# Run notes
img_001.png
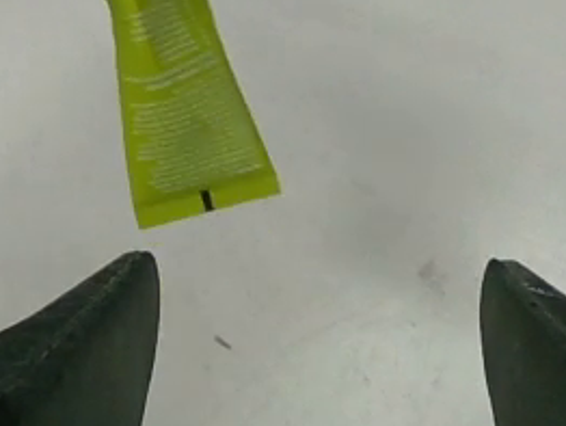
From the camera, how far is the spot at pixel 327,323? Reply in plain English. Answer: Somewhere near 49 cm.
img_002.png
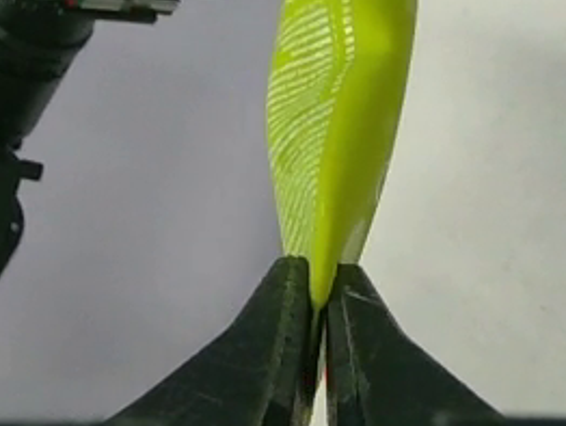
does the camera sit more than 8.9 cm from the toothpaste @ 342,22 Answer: Yep.
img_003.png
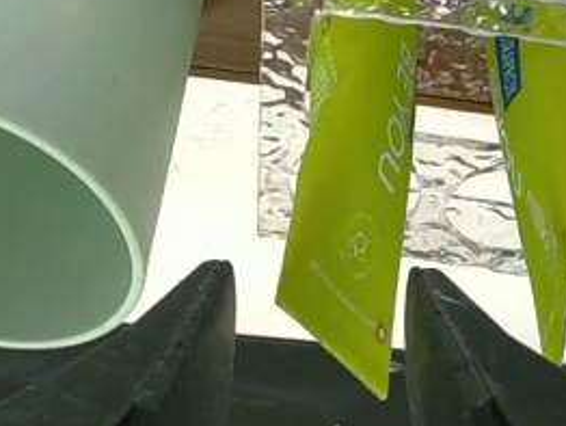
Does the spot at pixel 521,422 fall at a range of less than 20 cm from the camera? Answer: Yep.
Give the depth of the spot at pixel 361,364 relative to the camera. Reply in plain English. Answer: 17 cm from the camera.
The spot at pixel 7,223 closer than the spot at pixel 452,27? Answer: Nope.
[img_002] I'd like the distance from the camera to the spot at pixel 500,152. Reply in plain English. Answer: 65 cm or so.
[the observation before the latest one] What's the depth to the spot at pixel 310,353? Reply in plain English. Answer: 10 cm from the camera.
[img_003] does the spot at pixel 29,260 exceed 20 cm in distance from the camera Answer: Yep.
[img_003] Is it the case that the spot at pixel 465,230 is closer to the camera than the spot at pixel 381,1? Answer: Nope.
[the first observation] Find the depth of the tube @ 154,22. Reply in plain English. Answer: 24 cm.
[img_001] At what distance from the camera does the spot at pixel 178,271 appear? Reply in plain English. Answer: 53 cm or so.
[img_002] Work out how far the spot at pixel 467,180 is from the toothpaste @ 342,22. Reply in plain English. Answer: About 53 cm apart.
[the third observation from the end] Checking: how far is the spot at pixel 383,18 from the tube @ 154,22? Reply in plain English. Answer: Looks like 29 cm.
